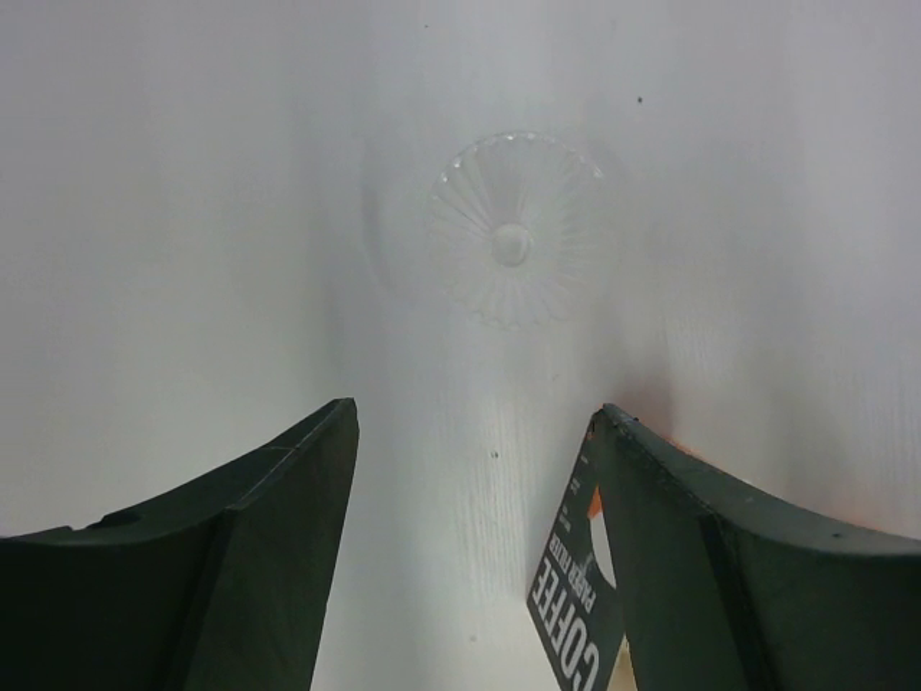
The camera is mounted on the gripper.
required lateral move for the filter at [520, 209] = right
